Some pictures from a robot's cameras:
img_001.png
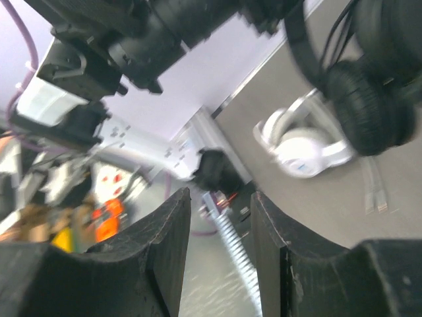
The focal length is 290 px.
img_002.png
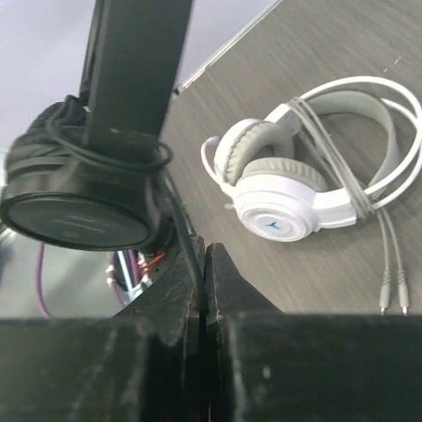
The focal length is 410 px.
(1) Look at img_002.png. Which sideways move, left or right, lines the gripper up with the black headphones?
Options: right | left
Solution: left
